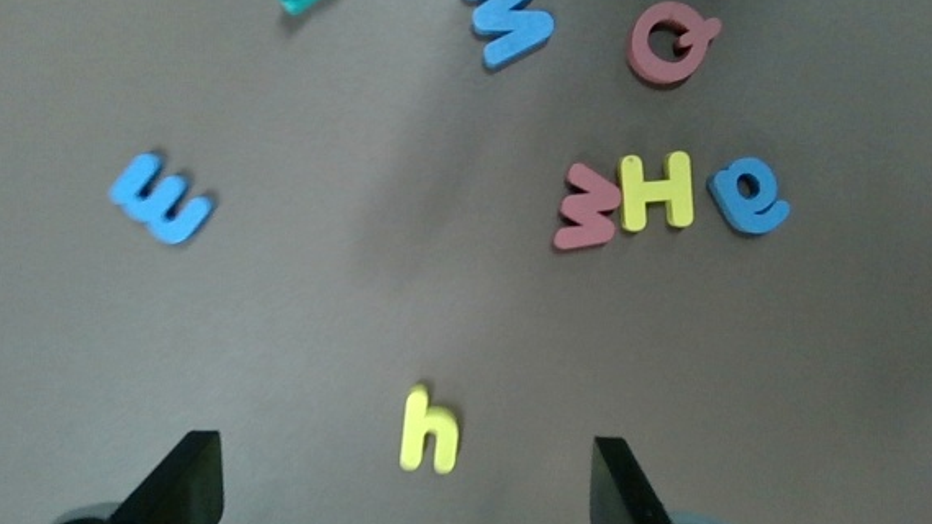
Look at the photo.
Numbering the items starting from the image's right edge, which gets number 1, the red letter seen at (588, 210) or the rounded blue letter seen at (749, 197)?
The rounded blue letter
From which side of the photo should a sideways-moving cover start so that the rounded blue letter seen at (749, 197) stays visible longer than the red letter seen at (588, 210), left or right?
Left
